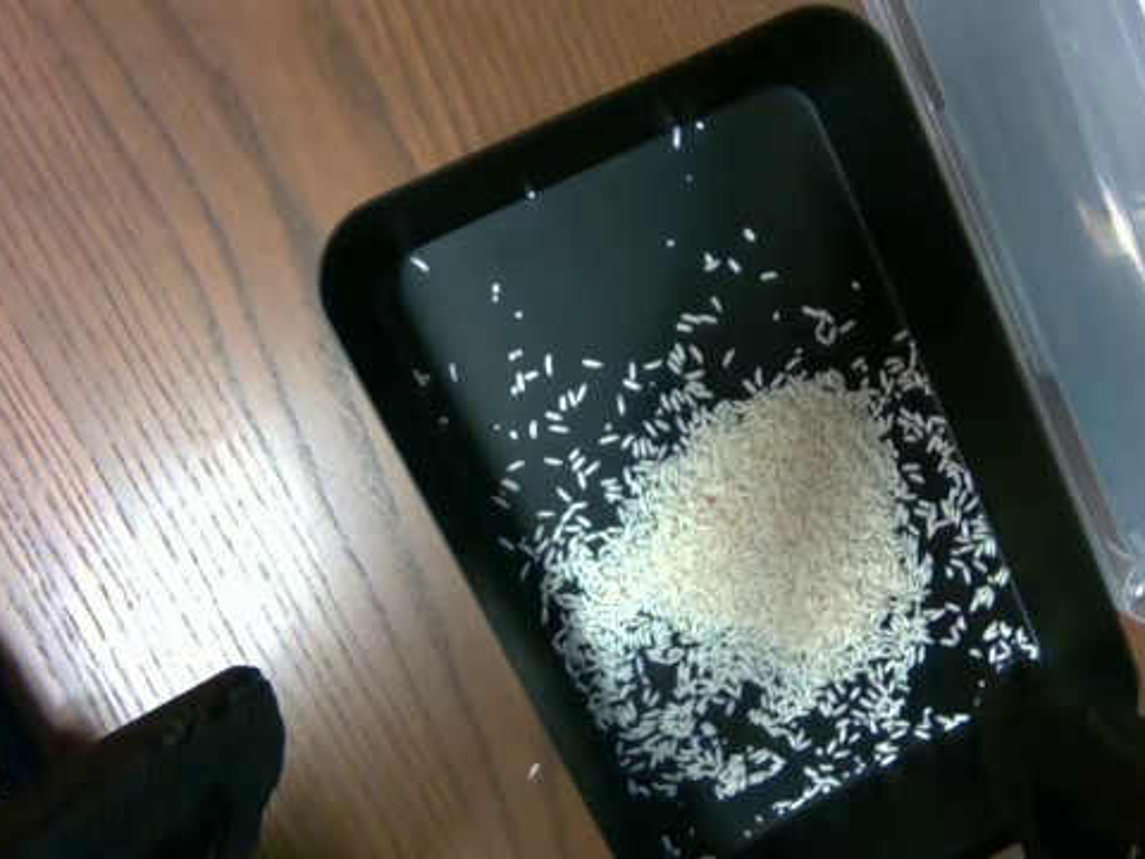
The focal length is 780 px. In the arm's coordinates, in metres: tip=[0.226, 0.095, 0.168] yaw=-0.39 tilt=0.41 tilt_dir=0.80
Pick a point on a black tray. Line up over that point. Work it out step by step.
Black tray: at (797, 96)
Where the gripper would land: (541, 491)
Gap right in the picture ≈ 0.087 m
Gap up in the picture ≈ 0.136 m
Picture right, in the arm's axes = (cos(yaw), sin(yaw)) = (cos(-0.39), sin(-0.39)) = (0.925, -0.380)
Picture up, in the arm's axes = (-sin(yaw), cos(yaw)) = (0.380, 0.925)
Move = gap right × picture right + gap up × picture up = 0.087 × (0.925, -0.380) + 0.136 × (0.380, 0.925) = (0.132, 0.093) m
Goal = tip + move = (0.226, 0.095) + (0.132, 0.093) = (0.358, 0.188) m
Length of the move = √(0.132² + 0.093²) = 0.161 m
Lined up before moving (within 0.02 m)? 0.161 ≥ 0.02, so no
